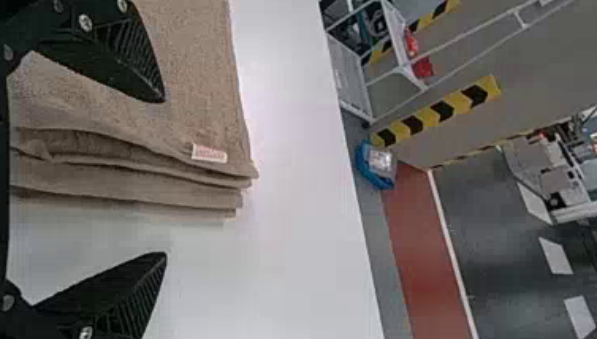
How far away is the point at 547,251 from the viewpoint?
17.976ft

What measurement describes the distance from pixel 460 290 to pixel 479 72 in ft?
5.37

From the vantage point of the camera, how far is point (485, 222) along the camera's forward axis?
12.051 ft

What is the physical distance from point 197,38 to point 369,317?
1.022 ft

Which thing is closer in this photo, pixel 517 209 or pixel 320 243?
pixel 320 243

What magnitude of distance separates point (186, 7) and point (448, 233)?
2988mm

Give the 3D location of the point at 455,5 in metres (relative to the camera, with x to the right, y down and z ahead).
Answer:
(0.945, -0.988, 2.082)

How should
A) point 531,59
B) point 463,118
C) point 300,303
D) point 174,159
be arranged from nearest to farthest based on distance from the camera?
point 174,159
point 300,303
point 531,59
point 463,118

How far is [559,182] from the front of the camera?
22.843 feet

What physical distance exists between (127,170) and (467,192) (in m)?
3.89

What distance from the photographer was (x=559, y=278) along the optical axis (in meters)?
5.37

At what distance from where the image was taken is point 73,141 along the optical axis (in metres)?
0.19

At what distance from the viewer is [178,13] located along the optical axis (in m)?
0.29

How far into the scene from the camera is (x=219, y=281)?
9.55 inches

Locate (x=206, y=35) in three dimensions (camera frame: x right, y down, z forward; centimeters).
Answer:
(-8.1, -11.8, 30.4)

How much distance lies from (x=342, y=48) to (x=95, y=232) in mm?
2341

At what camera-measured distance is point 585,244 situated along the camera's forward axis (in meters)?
8.83

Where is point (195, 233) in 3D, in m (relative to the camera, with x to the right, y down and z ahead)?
(-0.073, 0.046, 0.243)

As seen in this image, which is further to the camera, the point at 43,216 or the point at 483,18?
the point at 483,18

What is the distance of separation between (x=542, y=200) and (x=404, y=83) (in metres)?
6.50

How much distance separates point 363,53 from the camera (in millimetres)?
2547

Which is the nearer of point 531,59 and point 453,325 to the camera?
point 531,59

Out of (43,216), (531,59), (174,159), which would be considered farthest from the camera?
(531,59)
